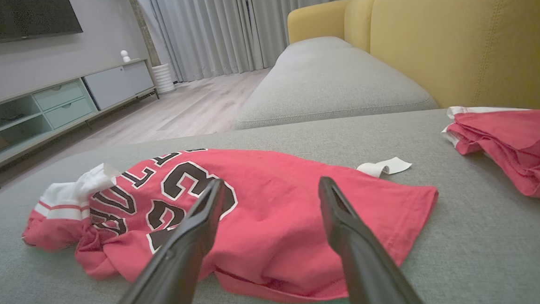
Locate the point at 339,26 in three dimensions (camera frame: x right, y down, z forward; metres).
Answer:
(0.722, -1.314, 2.479)

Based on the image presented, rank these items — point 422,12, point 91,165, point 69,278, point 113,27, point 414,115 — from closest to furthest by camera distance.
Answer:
1. point 69,278
2. point 414,115
3. point 91,165
4. point 422,12
5. point 113,27

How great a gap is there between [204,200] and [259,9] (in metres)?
3.883

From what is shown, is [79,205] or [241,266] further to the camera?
[79,205]

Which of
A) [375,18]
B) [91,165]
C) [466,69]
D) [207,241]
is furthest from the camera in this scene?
[375,18]

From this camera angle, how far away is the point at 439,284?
0.493 ft

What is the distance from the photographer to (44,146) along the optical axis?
2031 mm

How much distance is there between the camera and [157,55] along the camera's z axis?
11.098 ft

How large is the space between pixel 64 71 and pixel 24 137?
80.8cm

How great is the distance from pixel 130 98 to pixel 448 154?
2.956 m

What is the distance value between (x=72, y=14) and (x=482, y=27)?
10.402ft

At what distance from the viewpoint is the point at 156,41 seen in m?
3.593

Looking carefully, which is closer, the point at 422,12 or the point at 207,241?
the point at 207,241

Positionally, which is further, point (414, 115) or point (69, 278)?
point (414, 115)

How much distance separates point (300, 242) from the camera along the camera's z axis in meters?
0.166

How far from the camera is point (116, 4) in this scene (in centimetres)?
290.6

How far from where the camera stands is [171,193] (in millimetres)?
222

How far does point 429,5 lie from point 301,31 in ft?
7.046

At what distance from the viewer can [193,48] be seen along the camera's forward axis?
12.352 feet

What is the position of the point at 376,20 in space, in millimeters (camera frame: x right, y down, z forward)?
(573, -706, 1270)

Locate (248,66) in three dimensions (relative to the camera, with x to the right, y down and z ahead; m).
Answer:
(-0.343, -1.359, 3.762)

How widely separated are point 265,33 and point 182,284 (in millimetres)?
3900

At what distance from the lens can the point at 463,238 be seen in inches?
6.88
